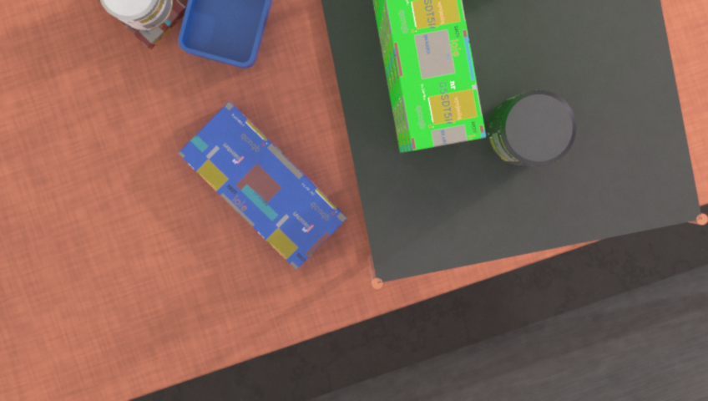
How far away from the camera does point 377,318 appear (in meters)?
2.233

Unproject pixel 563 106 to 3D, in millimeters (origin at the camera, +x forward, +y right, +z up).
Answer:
(1137, 181, 81)

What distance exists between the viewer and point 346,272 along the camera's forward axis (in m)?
1.593

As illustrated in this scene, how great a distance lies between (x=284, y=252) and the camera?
1.557 m

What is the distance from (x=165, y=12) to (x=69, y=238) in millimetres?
301

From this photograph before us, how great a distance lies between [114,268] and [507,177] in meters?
0.557

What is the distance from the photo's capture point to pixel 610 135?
4.134ft

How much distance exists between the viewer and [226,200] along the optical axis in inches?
61.23

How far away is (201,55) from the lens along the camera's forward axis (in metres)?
1.549

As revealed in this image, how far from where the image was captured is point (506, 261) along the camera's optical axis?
1.592 meters

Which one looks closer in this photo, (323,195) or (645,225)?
(645,225)

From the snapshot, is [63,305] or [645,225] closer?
[645,225]

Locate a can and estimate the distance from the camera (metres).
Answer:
(532, 129), 1.138 metres

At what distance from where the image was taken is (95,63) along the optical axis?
1.585m

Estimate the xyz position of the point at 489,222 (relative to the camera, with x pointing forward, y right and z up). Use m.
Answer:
(1.263, 0.130, -0.021)

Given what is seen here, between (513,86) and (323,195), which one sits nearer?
(513,86)

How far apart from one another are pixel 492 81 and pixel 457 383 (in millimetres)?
785

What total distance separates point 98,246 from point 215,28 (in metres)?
0.298
